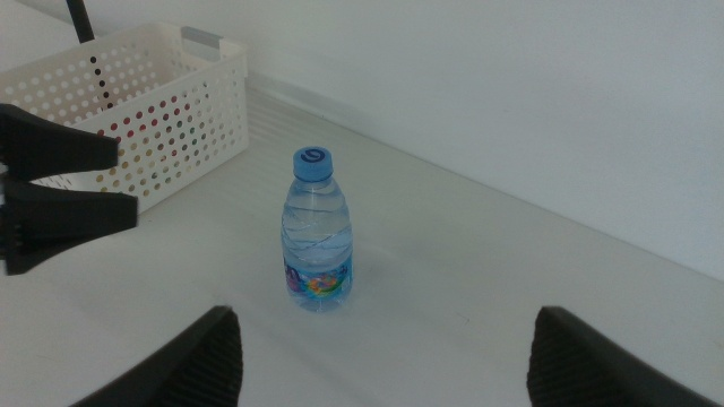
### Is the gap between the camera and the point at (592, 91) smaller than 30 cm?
No.

